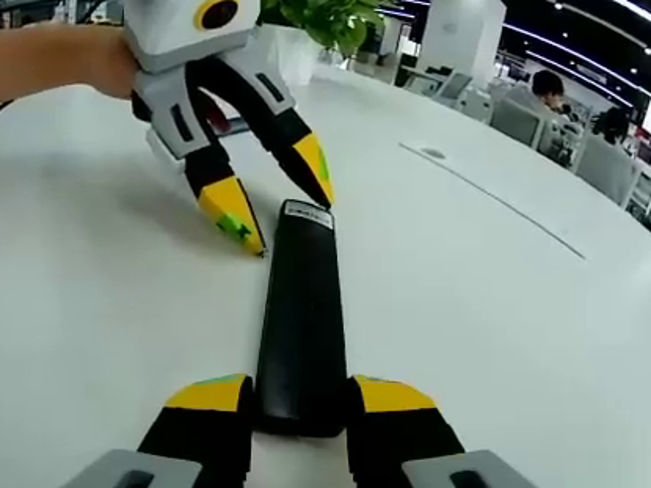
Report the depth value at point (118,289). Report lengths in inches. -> 5.5
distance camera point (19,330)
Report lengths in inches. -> 3.9
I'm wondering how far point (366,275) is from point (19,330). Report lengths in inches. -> 7.6
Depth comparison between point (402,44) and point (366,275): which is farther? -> point (402,44)
